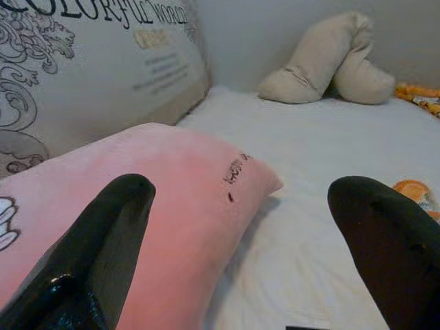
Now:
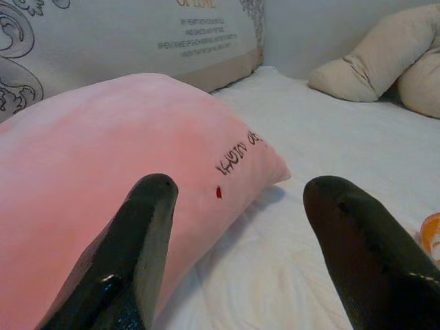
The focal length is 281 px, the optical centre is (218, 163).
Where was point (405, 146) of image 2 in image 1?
[357, 134]
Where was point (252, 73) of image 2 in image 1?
[206, 95]
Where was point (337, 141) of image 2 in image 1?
[303, 142]
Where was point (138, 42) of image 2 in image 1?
[117, 90]
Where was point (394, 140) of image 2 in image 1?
[347, 130]
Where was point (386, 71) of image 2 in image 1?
[323, 73]
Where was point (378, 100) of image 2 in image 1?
[322, 97]
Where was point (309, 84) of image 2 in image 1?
[260, 95]
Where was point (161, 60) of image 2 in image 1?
[137, 101]
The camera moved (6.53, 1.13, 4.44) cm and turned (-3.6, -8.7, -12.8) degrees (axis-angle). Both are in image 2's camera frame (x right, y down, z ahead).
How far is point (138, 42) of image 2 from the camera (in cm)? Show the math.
Match in image 1: (117, 90)
Lens distortion: small
With the camera's turn undone = (117, 90) rotated by (3.6, 8.7, 12.8) degrees = (181, 58)
Parallax in x = 181 - 138 = 43 px
Pixels from centre = 181 - 218 = -37 px
Depth = (focal length * move right - pixels from centre * move ahead) / parallax = (281 * 6.53 - (-37) * 4.44) / 43 = (1834.93 - (-164.28)) / 43 = 1999.21 / 43 = 46.5 cm
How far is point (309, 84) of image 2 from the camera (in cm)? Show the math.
Match in image 1: (260, 95)
Lens distortion: small
With the camera's turn undone = (260, 95) rotated by (3.6, 8.7, 12.8) degrees = (323, 90)
Parallax in x = 323 - 309 = 14 px
Pixels from centre = 323 - 218 = 105 px
Depth = (focal length * move right - pixels from centre * move ahead) / parallax = (281 * 6.53 - 105 * 4.44) / 14 = (1834.93 - 466.2) / 14 = 1368.73 / 14 = 97.8 cm
